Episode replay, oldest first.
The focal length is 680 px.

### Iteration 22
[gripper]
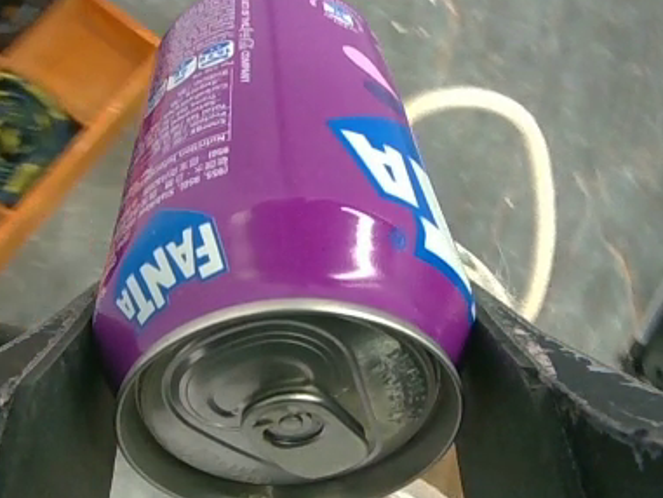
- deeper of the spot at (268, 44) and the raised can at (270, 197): The spot at (268, 44).

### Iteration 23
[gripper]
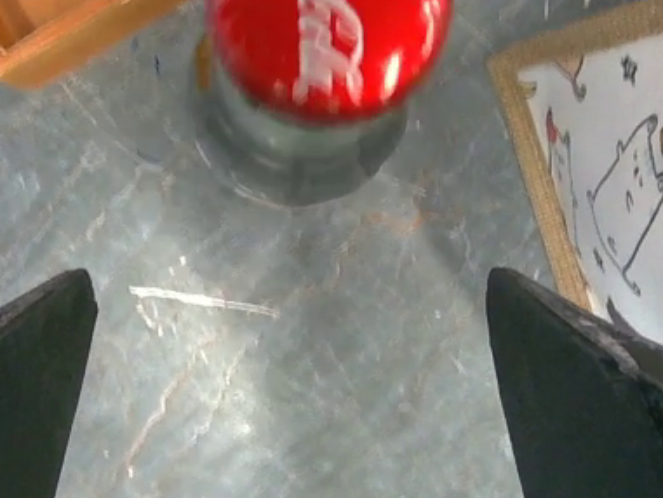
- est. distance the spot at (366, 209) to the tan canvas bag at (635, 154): 0.127 m.
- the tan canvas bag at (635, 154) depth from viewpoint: 0.221 m.
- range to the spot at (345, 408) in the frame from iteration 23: 0.329 m.

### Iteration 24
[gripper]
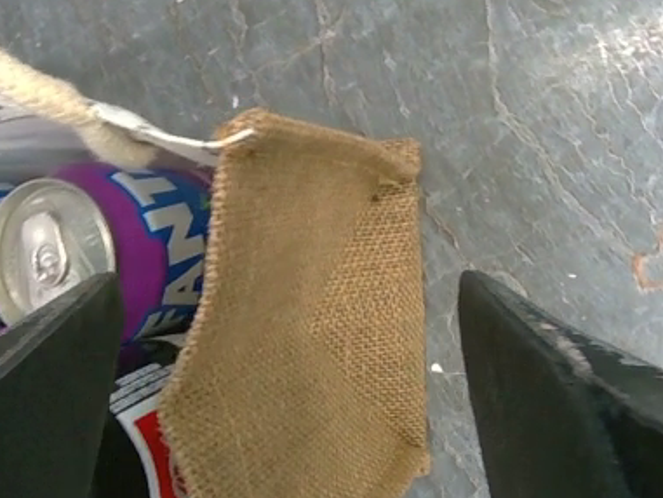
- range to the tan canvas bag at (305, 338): 0.218 m.
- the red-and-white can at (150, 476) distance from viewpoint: 0.167 m.

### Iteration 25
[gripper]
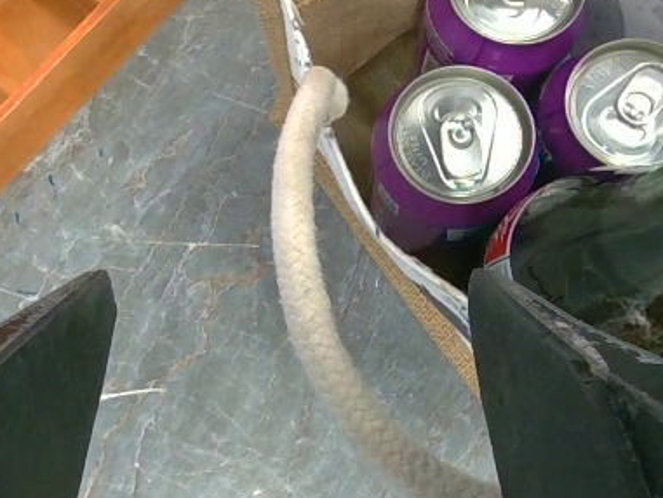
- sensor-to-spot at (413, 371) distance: 0.353 m.
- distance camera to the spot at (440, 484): 0.132 m.
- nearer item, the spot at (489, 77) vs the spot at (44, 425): The spot at (44, 425).
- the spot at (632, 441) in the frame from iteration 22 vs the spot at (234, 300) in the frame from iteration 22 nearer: The spot at (632, 441) in the frame from iteration 22.
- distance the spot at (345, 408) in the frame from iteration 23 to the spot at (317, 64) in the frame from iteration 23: 0.277 m.
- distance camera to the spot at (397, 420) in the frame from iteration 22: 0.117 m.
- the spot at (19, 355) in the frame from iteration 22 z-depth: 0.097 m.
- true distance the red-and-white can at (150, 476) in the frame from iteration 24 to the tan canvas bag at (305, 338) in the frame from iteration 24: 0.068 m.
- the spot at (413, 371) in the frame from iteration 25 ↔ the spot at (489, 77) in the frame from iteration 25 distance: 0.161 m.
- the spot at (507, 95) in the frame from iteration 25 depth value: 0.254 m.
